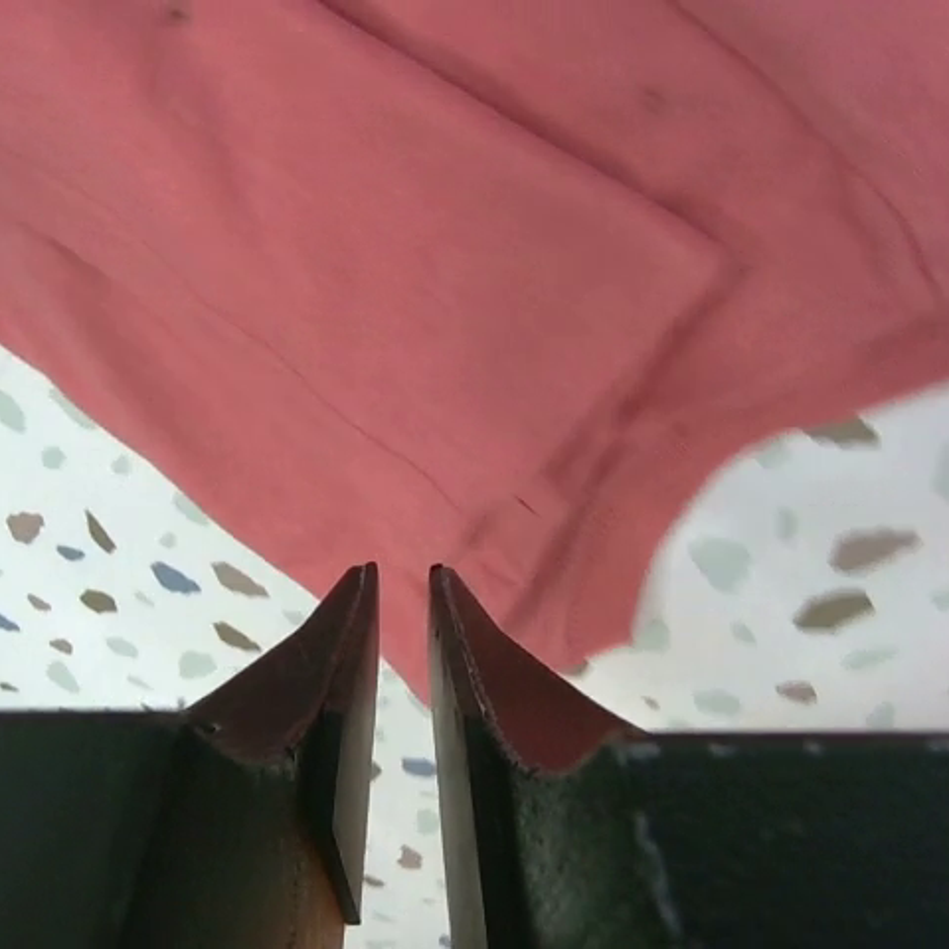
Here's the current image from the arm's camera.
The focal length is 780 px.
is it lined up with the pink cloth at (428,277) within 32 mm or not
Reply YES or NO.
YES
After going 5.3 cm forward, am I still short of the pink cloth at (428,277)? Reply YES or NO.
YES
